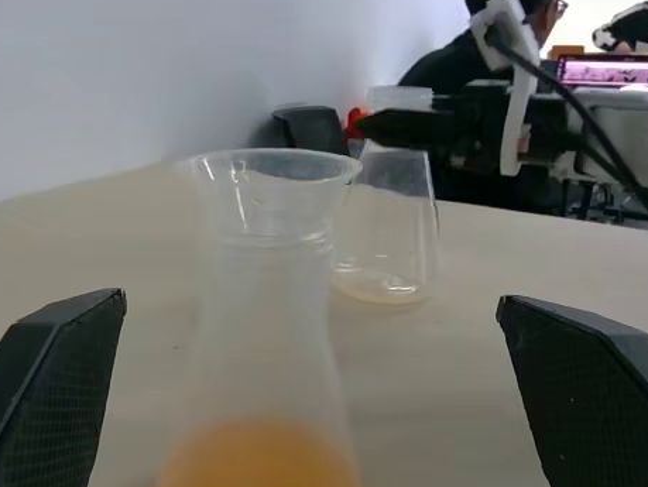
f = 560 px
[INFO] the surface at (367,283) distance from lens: 46.1 cm.
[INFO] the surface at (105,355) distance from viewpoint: 8.5 cm.
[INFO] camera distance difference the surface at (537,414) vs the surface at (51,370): 2.5 cm.
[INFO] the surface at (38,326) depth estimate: 7.1 cm.
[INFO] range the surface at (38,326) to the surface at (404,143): 31.9 cm.
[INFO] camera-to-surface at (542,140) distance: 33.6 cm.
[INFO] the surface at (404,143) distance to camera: 36.8 cm.
